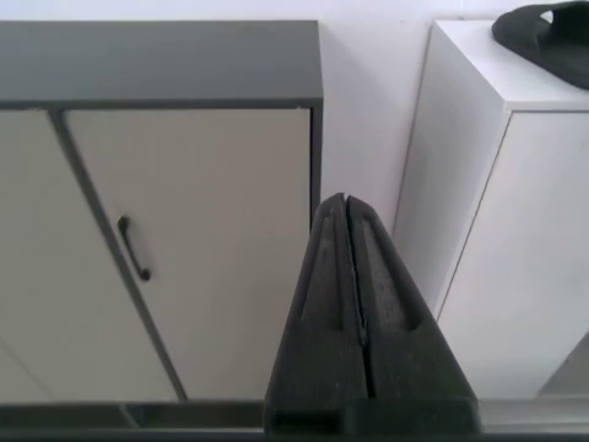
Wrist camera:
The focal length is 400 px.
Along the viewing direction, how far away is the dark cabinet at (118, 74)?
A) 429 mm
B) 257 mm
A
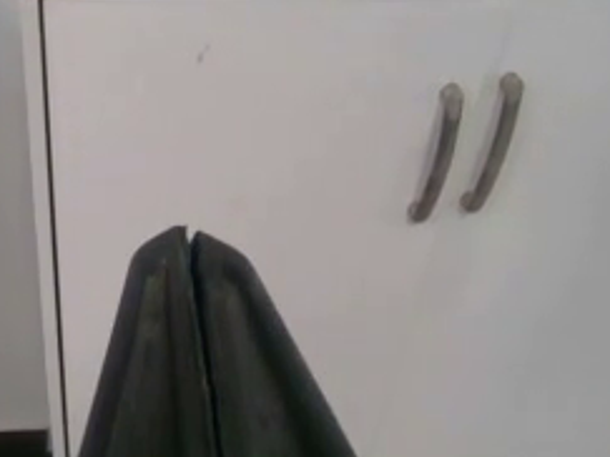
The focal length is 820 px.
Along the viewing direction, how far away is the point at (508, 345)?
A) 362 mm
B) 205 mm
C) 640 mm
C
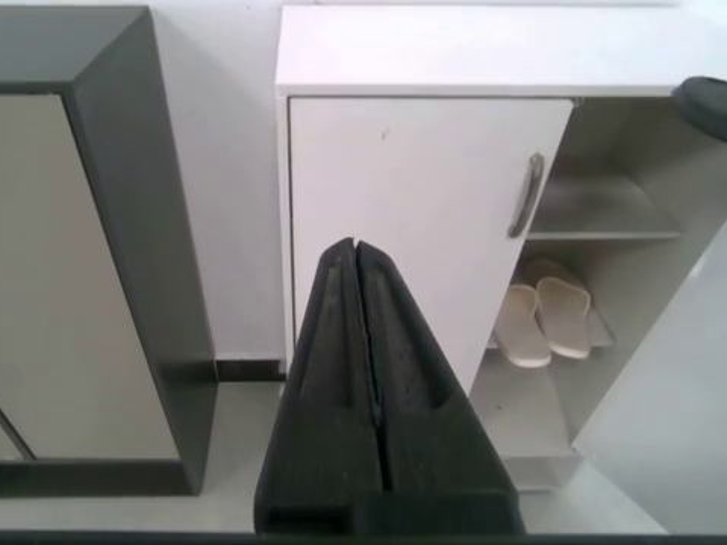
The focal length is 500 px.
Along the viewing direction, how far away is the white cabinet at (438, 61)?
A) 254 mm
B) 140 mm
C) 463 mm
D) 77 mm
C
